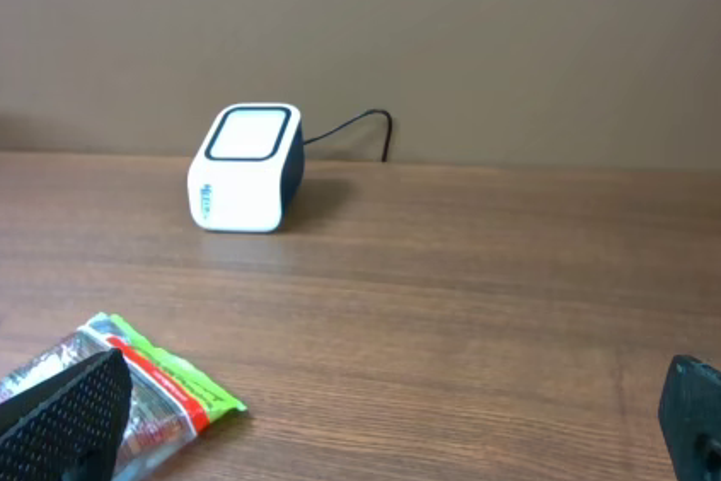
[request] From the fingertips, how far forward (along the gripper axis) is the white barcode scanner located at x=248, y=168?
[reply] 0.383 m
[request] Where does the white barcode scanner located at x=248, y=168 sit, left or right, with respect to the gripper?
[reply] Left
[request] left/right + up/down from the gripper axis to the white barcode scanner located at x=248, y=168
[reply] Left: 0.135 m, down: 0.128 m
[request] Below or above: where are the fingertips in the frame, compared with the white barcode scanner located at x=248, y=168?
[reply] Below
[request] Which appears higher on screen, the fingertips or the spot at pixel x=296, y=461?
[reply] The fingertips
